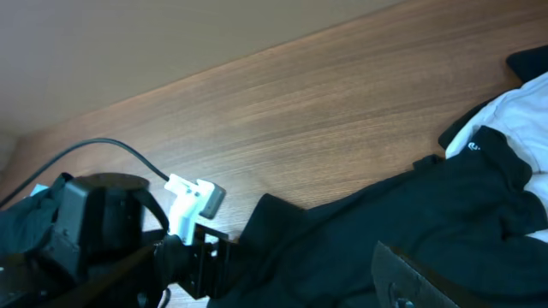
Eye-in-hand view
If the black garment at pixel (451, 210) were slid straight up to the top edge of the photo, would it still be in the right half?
yes
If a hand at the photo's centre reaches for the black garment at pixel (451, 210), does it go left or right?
right
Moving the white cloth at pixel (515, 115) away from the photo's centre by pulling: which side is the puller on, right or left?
right
